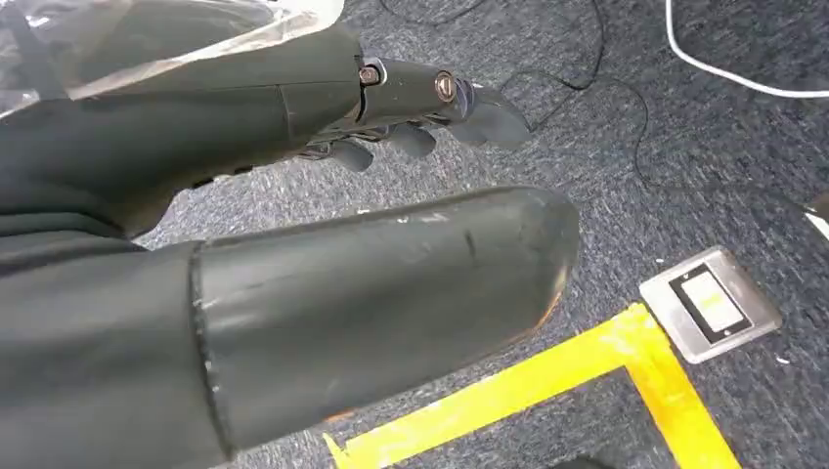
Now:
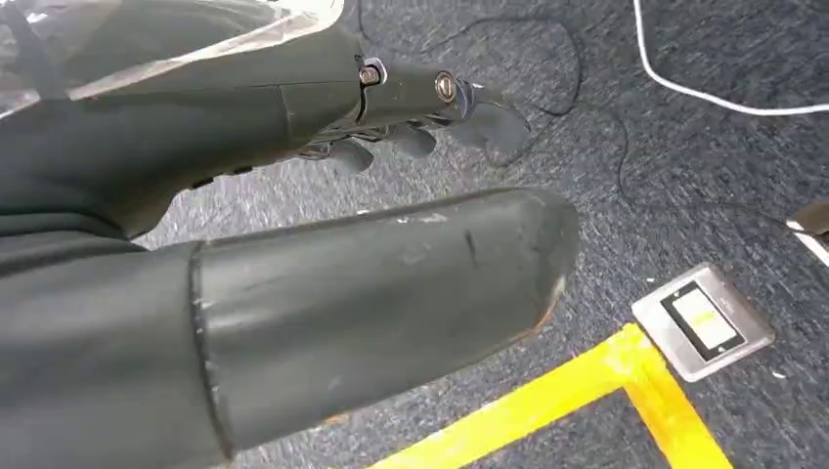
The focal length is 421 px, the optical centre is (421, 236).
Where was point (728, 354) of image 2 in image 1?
[734, 337]
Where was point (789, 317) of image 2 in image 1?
[798, 303]
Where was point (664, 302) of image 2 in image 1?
[672, 283]
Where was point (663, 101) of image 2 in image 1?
[686, 79]
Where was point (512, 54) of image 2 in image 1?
[532, 23]
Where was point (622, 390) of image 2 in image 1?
[623, 369]
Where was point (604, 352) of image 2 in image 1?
[608, 330]
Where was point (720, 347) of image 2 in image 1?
[727, 330]
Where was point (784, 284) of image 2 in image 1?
[796, 271]
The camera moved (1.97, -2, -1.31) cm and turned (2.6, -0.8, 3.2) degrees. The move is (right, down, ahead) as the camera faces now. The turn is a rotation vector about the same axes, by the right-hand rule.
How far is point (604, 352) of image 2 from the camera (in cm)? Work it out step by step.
In image 1: (608, 330)
Lens distortion: small
Without the rotation = (608, 330) rotated by (-2.6, 0.8, -3.2) degrees = (623, 340)
Parallax in x = 623 − 604 = 19 px
Pixels from centre = 623 − 421 = 202 px
Depth = (focal length × move right − pixels from centre × move ahead) / parallax = (421 × 1.97 − 202 × (-1.31)) / 19 = (829.37 − (-264.62)) / 19 = 1093.99 / 19 = 57.6 cm
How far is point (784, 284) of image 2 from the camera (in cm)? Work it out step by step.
In image 1: (796, 271)
Lens distortion: small
Without the rotation = (796, 271) rotated by (-2.6, 0.8, -3.2) degrees = (810, 269)
Parallax in x = 810 − 784 = 26 px
Pixels from centre = 810 − 421 = 389 px
Depth = (focal length × move right − pixels from centre × move ahead) / parallax = (421 × 1.97 − 389 × (-1.31)) / 26 = (829.37 − (-509.59)) / 26 = 1338.96 / 26 = 51.5 cm
